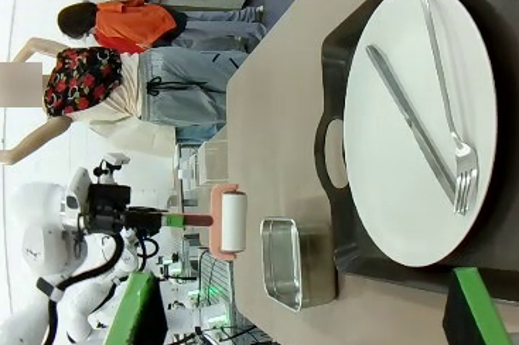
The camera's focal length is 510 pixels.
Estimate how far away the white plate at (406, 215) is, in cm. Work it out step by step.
Real size ≈ 23.3 cm
Edge pixels: (420, 6), (420, 266)
Apparent size = 266 − 6 = 260 px
Depth = focal length × real size / apparent size = 510 × 23.3 / 260 = 45.7 cm
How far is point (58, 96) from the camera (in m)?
1.787
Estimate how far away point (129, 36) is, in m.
3.631
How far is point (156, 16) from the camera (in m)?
3.711
